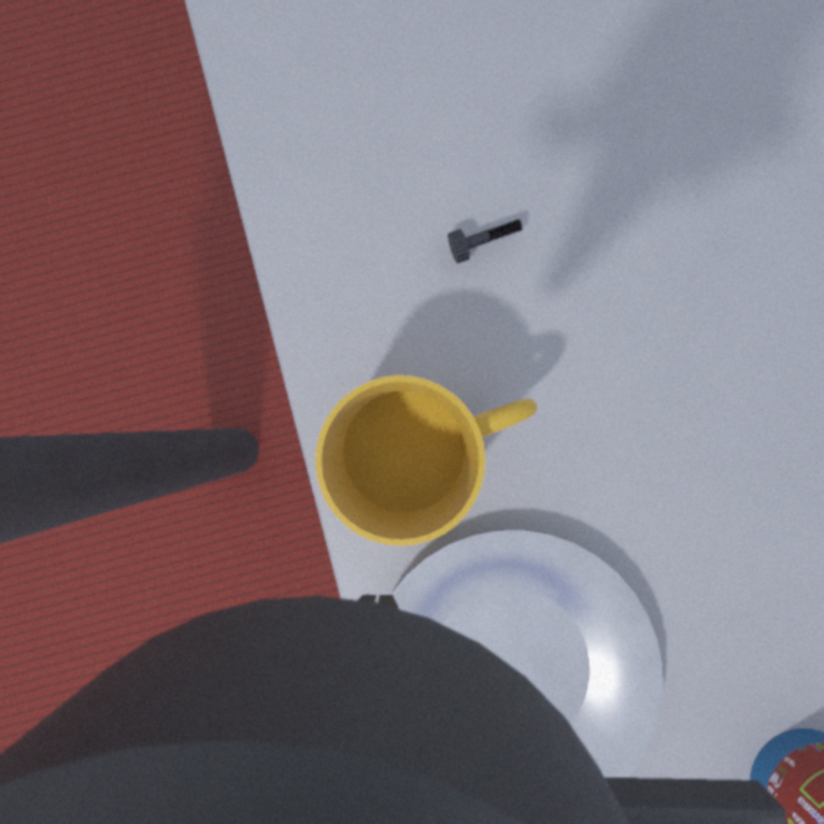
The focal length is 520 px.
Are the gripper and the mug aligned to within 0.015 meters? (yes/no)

No

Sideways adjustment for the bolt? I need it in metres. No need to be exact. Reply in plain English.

It comes to 0.05 meters to the right.

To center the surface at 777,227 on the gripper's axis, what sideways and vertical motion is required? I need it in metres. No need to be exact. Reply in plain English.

0.24 meters to the right and 0.17 meters up.

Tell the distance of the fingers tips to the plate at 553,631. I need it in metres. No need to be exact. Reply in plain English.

0.21 meters in a straight line.

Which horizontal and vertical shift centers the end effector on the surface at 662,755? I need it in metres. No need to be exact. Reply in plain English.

0.16 meters to the right and 0.15 meters down, then it's aligned.

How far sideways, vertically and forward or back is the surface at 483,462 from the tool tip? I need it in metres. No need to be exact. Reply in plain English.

0.04 meters to the right, 0.03 meters up and 0.09 meters forward to get there.

